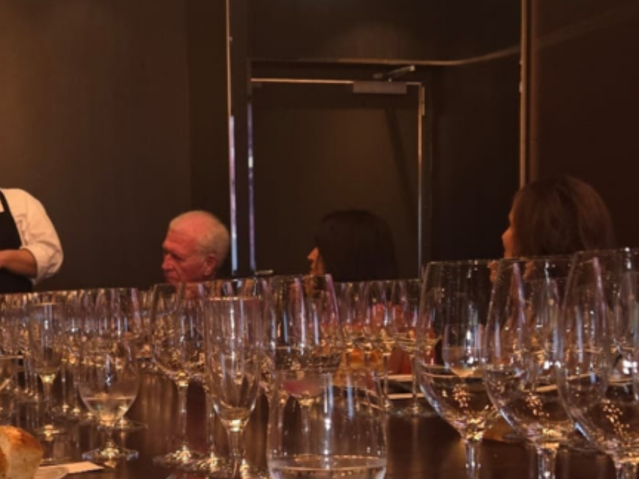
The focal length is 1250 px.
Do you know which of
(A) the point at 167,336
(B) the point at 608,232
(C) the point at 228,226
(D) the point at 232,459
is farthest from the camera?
(C) the point at 228,226

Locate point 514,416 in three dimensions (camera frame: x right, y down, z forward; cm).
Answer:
(16, 14, 101)

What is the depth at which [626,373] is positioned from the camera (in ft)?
2.87

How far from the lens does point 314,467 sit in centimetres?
97

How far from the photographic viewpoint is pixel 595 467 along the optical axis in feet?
4.91

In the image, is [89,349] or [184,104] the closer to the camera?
[89,349]

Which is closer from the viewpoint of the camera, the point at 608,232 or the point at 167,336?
the point at 167,336

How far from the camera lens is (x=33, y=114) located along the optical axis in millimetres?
6107

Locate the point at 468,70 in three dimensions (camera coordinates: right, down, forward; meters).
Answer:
(0.77, -0.87, 6.39)

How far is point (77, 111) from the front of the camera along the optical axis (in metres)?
6.18

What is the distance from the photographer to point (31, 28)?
6.08 m

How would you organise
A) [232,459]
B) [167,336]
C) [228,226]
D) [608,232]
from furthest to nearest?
[228,226] > [608,232] > [167,336] > [232,459]

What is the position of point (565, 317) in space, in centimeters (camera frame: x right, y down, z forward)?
(18, 6, 92)

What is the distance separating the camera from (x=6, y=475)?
1.45 meters

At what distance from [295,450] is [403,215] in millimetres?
5777

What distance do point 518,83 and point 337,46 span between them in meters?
1.05

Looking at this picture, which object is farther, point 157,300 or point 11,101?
point 11,101

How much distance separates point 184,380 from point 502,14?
14.9ft

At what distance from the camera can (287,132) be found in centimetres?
648

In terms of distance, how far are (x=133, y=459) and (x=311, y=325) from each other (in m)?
0.46

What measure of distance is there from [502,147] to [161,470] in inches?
183

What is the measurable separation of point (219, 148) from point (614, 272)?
5.05 m

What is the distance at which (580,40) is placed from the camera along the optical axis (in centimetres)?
537
